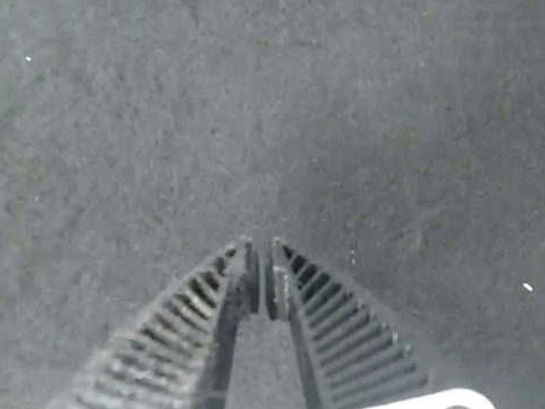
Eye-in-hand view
Q: depth from camera for pixel (356,149)
Answer in inches. A rough figure will do.
A: approximately 6 in
Q: Find the depth of pixel (132,25). Answer in inches. A rough figure will do.
A: approximately 6 in
Q: How far does the camera sit from pixel (431,102) in inches? A rough figure will do.
A: approximately 6 in
Q: Find the distance between pixel (494,189) and the camera. Answer in inches. A rough figure will do.
A: approximately 6 in
Q: how far is pixel (494,189) from pixel (508,88) in real life
Answer in inches. A rough figure will do.
A: approximately 1 in
